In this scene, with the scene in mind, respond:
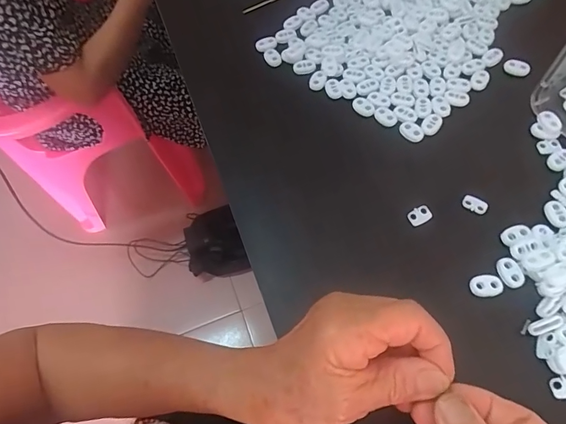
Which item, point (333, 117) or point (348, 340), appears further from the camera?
point (333, 117)

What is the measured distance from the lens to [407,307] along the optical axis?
0.703ft

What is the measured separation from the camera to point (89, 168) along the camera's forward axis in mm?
1044

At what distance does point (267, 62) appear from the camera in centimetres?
42.7

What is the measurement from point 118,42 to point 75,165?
41.9 cm

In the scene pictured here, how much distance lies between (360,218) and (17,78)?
782 mm

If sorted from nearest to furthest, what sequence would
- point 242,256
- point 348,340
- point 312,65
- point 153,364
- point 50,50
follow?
point 348,340, point 153,364, point 312,65, point 50,50, point 242,256

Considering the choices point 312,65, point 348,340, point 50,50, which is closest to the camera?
point 348,340

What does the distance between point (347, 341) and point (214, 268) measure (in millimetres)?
918

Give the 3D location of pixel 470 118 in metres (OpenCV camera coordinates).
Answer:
(0.171, -0.086, 0.373)

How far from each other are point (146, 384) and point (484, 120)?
1.149 ft

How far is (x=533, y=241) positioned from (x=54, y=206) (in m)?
1.199

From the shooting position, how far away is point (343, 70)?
0.405 metres

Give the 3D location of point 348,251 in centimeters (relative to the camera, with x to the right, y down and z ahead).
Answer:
(6.0, 3.7, 37.7)

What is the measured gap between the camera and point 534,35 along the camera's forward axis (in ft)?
1.316

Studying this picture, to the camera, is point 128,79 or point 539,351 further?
point 128,79

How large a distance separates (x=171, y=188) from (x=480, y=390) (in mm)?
1008

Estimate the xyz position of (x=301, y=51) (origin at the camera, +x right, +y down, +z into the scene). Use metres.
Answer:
(0.019, -0.163, 0.417)

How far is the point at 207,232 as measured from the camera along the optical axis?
1120 millimetres

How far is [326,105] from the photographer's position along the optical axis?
396 mm

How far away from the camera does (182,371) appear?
0.260 m

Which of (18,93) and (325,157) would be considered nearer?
(325,157)

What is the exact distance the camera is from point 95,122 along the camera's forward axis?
90.0 centimetres
